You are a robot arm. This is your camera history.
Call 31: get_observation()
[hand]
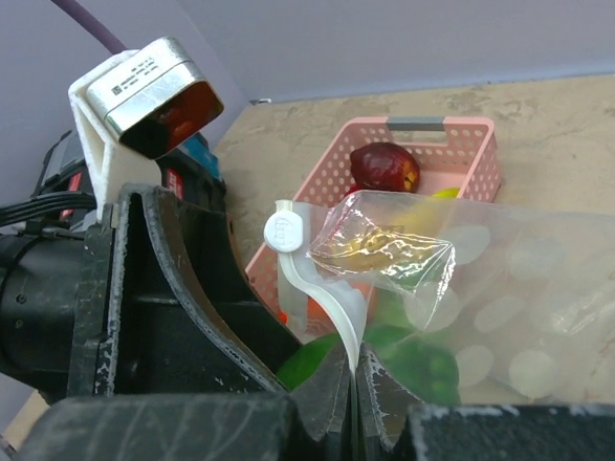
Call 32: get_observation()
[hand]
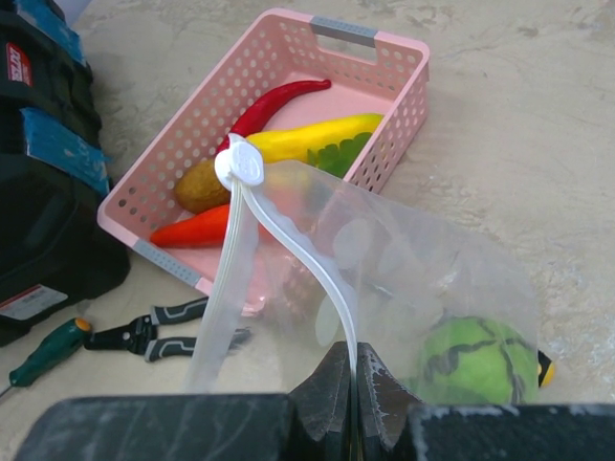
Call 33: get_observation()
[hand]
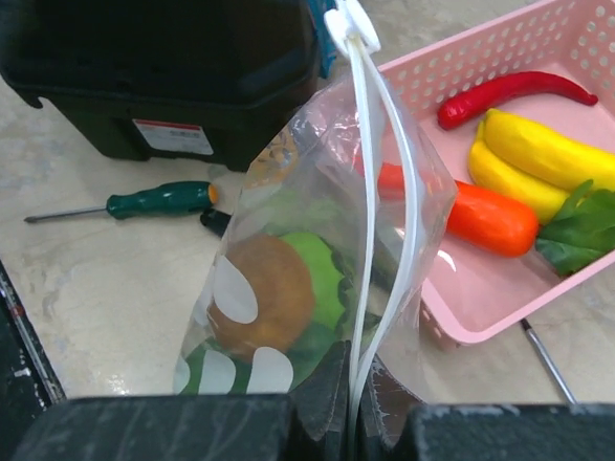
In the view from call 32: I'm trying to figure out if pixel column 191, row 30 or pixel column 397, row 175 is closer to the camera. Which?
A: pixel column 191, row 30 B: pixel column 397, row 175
B: pixel column 397, row 175
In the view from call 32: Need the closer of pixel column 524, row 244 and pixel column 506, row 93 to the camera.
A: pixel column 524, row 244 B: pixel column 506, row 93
A: pixel column 524, row 244
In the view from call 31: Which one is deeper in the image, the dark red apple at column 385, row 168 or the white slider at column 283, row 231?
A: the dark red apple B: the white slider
A: the dark red apple
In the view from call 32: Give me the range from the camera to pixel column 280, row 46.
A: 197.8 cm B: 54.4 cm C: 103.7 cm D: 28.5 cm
B: 54.4 cm
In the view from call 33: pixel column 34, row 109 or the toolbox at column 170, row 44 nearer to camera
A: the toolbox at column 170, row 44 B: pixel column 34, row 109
A: the toolbox at column 170, row 44
